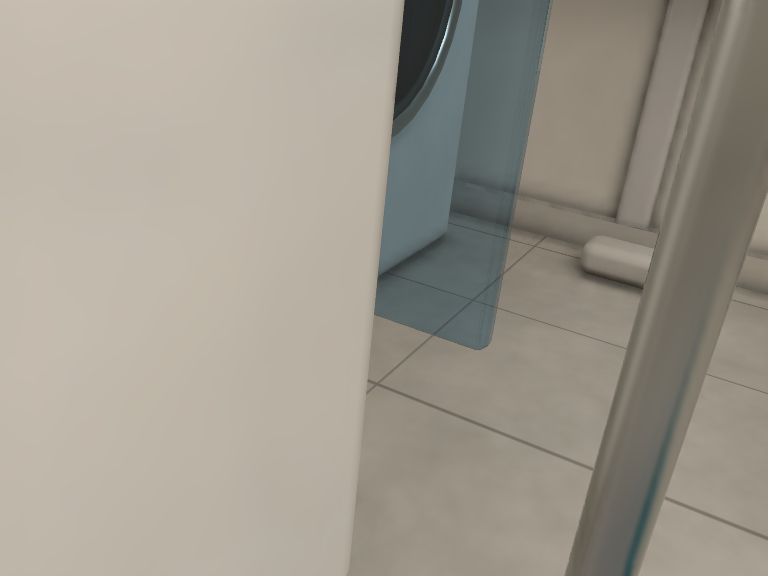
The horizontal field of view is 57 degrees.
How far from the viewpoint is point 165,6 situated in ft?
0.46

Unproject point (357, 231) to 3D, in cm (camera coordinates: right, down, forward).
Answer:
(-0.9, -1.9, 23.6)

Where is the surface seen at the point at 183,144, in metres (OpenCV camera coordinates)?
(-0.044, -0.031, 0.154)

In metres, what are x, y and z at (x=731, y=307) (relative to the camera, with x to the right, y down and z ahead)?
(0.577, 0.032, 1.170)

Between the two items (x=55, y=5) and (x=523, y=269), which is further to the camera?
(x=523, y=269)

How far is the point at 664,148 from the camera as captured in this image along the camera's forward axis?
1244 mm

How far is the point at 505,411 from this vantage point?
2.736 ft

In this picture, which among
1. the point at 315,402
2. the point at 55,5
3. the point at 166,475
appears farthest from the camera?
the point at 315,402

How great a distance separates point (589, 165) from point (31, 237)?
1317 mm

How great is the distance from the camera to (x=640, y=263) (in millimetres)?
1178

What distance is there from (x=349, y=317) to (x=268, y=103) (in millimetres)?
94

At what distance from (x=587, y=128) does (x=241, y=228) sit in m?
1.25

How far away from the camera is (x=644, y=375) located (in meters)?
0.27

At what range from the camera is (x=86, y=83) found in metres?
0.13

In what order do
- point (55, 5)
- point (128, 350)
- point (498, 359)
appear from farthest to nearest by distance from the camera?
point (498, 359), point (128, 350), point (55, 5)

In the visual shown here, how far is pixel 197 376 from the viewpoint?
182mm

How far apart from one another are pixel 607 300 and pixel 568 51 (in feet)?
1.57

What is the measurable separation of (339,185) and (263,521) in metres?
0.12

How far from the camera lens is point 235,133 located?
0.17 meters

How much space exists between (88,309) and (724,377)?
97.2 centimetres

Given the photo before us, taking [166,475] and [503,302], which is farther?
[503,302]

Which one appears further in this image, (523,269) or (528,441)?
(523,269)

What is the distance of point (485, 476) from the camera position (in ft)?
2.38
